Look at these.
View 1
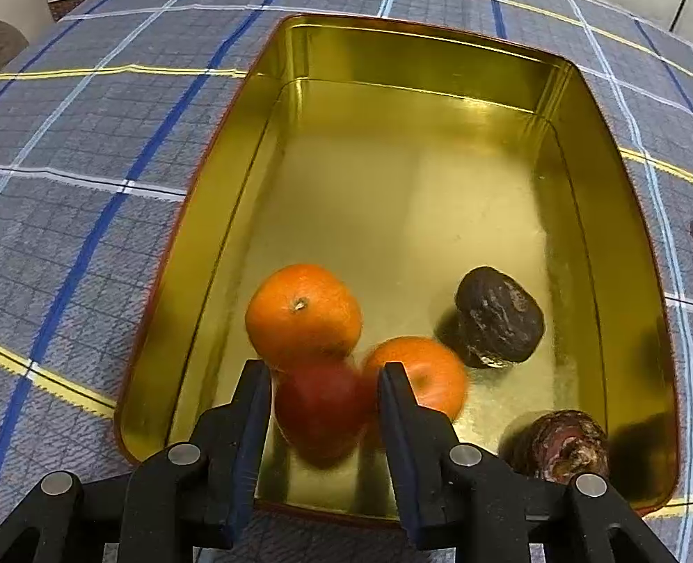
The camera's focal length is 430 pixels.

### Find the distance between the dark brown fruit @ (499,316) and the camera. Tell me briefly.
The dark brown fruit @ (499,316) sits about 143 mm away.

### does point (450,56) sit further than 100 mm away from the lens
Yep

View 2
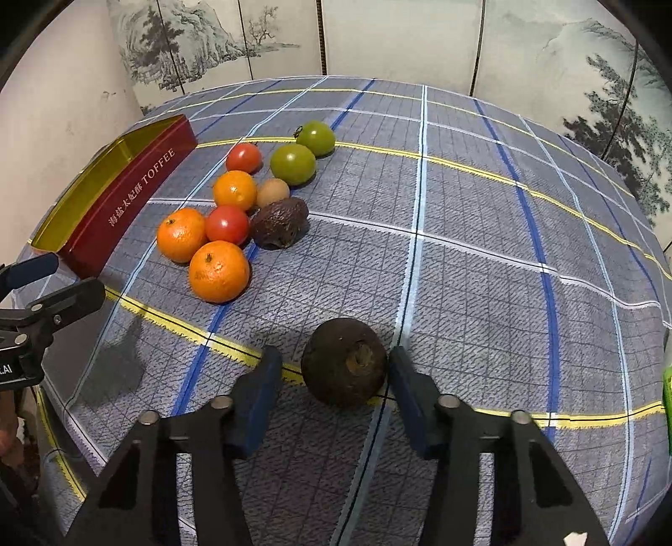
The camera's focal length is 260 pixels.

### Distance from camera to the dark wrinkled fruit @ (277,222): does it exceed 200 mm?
Nope

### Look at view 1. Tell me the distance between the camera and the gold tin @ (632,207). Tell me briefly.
Depth: 152 mm.

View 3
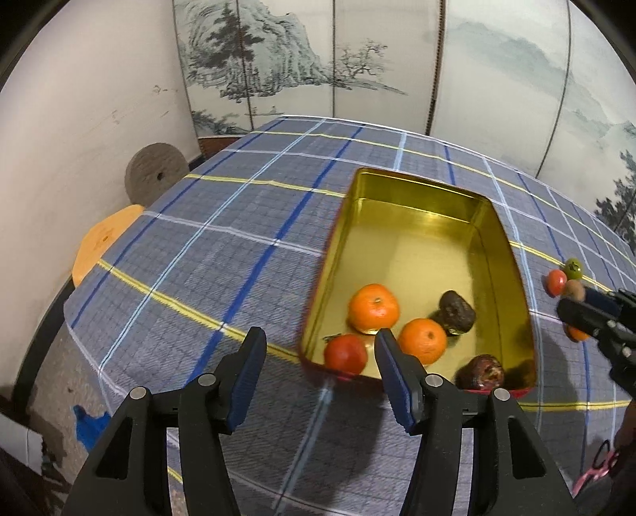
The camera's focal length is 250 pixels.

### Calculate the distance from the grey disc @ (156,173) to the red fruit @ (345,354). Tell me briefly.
Somewhere around 1570 mm.

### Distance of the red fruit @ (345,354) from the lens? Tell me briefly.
154 mm.

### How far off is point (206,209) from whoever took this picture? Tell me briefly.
Roughly 307 mm.

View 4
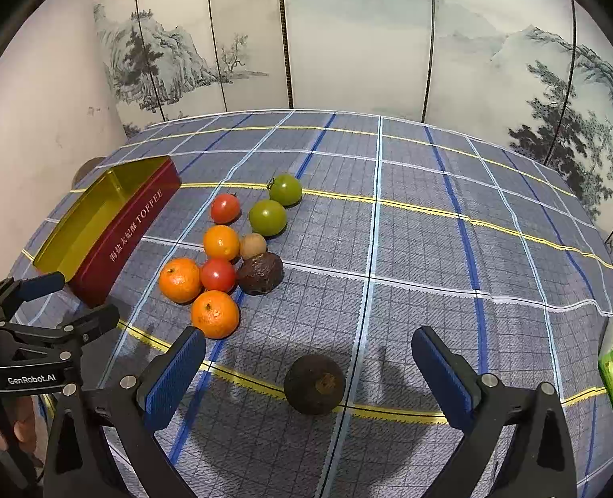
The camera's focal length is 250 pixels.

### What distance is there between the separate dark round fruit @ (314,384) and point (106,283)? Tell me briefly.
approx 245 mm

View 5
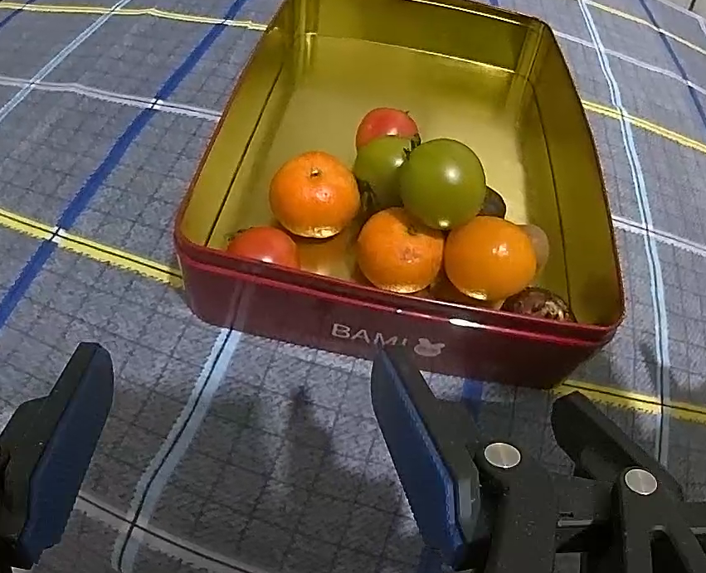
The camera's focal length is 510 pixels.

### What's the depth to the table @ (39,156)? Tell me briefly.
That's 246 mm.

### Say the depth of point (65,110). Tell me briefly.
Estimated at 268 mm.

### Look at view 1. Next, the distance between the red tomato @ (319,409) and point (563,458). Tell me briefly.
It comes to 86 mm.

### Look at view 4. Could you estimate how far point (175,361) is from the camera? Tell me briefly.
About 73 mm from the camera.

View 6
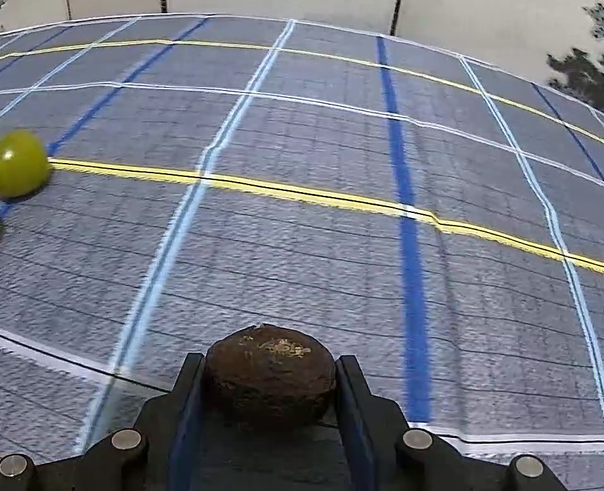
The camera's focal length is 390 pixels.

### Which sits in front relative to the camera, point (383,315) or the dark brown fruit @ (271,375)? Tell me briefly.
The dark brown fruit @ (271,375) is nearer.

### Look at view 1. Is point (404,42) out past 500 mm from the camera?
Nope

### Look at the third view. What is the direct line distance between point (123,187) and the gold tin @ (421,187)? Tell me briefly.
That's roughly 1554 mm.

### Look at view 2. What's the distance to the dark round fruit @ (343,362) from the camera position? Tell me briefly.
Somewhere near 101 mm.

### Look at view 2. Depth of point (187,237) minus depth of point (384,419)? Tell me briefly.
38 mm behind.

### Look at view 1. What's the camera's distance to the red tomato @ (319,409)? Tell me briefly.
That's 107 mm.

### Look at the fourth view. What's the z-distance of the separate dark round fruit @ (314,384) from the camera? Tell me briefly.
I'd say 127 mm.

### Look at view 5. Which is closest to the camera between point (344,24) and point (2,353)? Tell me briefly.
Point (2,353) sits closer.

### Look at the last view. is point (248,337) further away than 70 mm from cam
Yep

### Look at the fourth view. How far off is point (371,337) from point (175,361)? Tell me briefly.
roughly 141 mm

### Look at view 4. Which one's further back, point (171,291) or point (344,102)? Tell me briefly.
My answer is point (344,102).

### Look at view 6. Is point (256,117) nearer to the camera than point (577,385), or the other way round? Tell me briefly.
Point (577,385).

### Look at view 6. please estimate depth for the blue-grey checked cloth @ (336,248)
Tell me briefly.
The blue-grey checked cloth @ (336,248) sits about 170 mm away.

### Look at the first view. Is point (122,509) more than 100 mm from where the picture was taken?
Nope

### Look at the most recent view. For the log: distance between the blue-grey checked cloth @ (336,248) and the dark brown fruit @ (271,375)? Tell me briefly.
Close to 81 mm.

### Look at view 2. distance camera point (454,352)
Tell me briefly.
It's roughly 126 mm from the lens.

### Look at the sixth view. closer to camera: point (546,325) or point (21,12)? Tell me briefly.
Point (546,325), it seems.

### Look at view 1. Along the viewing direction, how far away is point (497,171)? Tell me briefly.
218 mm, roughly.

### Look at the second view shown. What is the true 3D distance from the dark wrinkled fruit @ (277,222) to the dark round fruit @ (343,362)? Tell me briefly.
I'd say 90 mm.

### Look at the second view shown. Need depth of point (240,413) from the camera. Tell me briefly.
Estimated at 71 mm.

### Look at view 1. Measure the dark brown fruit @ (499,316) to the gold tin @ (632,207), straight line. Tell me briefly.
Roughly 82 mm.

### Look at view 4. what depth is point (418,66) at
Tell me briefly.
I'd estimate 584 mm.

